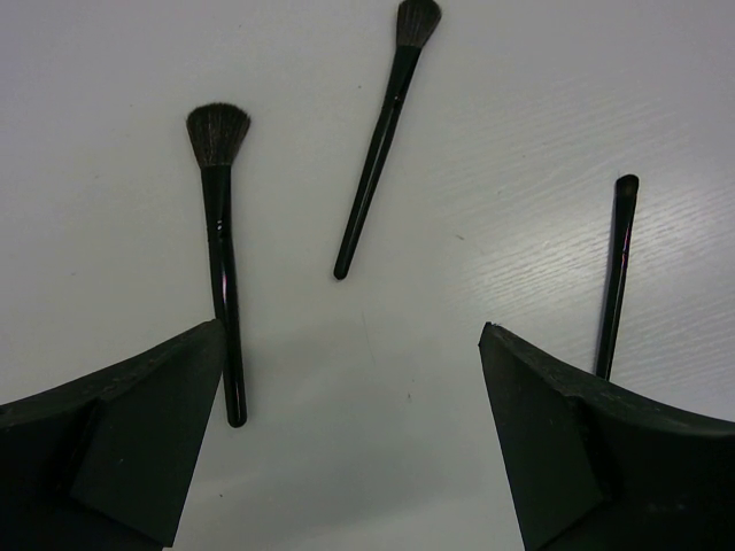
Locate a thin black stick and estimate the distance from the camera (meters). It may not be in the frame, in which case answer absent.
(613, 276), 0.238 meters
